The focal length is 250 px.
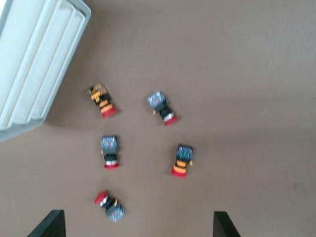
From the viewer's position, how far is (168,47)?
0.578m

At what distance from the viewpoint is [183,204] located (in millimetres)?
639

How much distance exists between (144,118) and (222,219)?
0.477 metres

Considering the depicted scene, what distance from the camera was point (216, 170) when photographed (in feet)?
2.052

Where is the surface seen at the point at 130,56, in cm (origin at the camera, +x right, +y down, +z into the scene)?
(-6.3, -14.0, 58.0)

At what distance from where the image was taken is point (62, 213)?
15.0 cm

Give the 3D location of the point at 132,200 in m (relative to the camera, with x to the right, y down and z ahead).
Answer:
(-0.066, 0.210, 0.636)

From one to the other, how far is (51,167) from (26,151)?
7.1 centimetres

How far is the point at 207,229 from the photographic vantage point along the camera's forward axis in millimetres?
651

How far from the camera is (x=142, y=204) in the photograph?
638 mm

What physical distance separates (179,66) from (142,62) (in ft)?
0.275

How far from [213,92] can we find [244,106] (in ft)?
0.270

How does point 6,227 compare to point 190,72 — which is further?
point 6,227

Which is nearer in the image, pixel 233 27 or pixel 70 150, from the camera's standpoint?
pixel 233 27

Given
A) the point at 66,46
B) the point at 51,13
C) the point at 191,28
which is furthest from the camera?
the point at 191,28

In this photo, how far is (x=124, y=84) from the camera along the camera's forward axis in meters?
0.590

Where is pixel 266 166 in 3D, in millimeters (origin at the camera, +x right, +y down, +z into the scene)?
(272, 121, 625)

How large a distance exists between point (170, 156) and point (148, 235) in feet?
0.739

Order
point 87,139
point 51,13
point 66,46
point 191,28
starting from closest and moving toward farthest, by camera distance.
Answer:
point 51,13 → point 66,46 → point 191,28 → point 87,139

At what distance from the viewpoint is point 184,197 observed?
63.6 centimetres

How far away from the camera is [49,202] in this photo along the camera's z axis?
63.4 cm

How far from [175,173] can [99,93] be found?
25.8 cm

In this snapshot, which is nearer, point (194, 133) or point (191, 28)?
point (191, 28)
